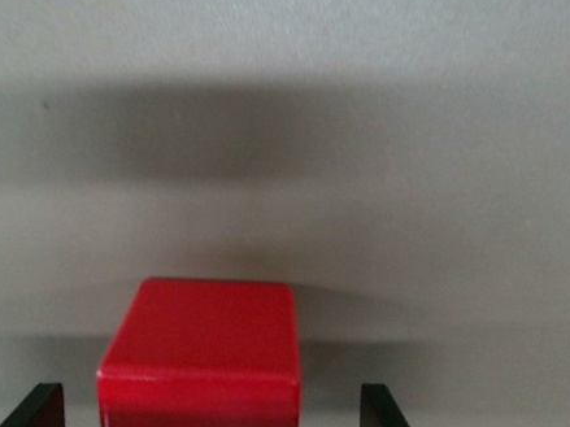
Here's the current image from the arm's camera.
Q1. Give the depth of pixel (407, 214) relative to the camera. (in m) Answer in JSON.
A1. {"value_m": 0.146}

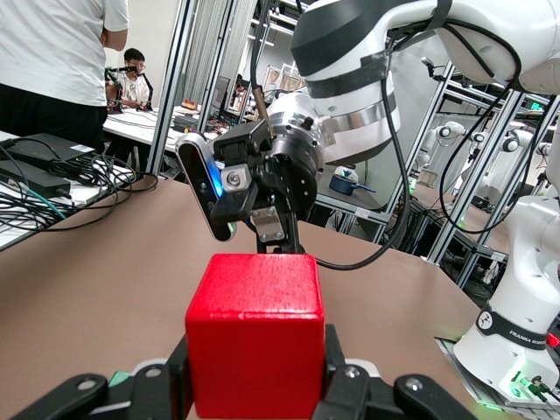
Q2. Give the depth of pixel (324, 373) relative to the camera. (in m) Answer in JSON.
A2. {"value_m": 0.126}

